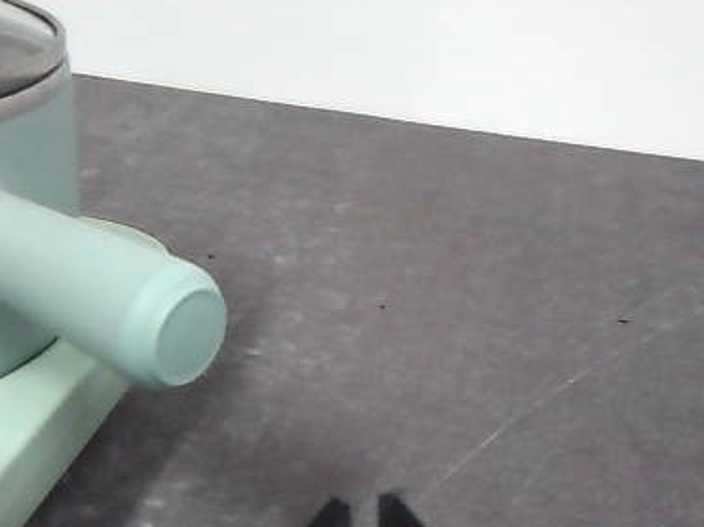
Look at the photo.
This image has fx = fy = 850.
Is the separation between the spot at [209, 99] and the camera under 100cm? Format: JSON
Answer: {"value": true}
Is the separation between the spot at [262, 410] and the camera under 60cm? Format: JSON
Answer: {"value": true}
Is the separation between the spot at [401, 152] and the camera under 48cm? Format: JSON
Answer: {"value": false}
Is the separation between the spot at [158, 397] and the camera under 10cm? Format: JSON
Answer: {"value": false}
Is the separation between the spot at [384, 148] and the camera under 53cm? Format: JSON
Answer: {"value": false}
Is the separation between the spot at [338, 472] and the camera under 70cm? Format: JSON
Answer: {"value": true}
